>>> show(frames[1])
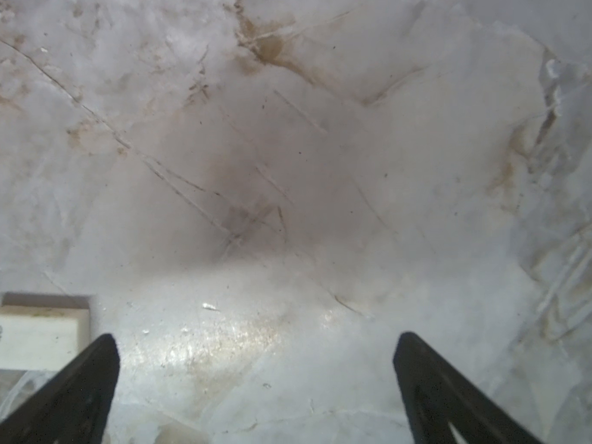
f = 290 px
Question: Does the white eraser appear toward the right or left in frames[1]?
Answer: left

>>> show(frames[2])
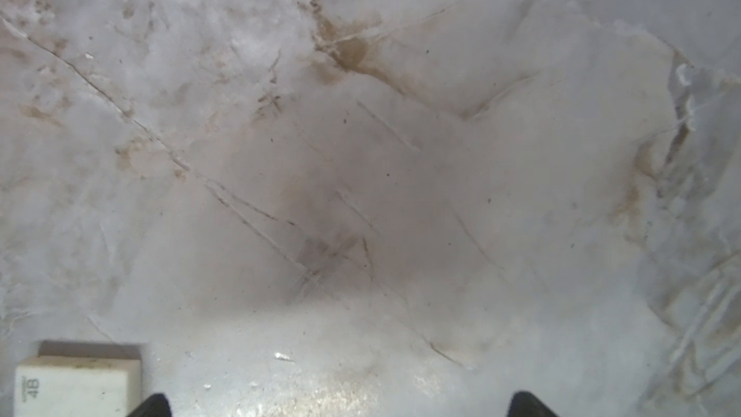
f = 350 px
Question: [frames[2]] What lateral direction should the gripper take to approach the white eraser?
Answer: left

